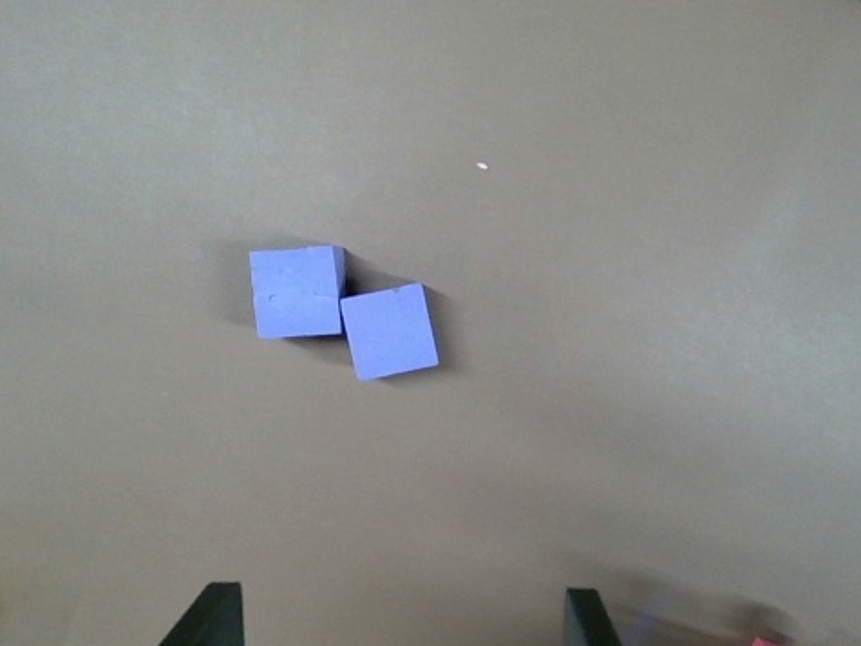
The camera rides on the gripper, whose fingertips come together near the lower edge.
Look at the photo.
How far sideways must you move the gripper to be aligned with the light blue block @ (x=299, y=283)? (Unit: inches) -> Left by 3.7in
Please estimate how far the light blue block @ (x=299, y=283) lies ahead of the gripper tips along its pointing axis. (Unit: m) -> 0.333m
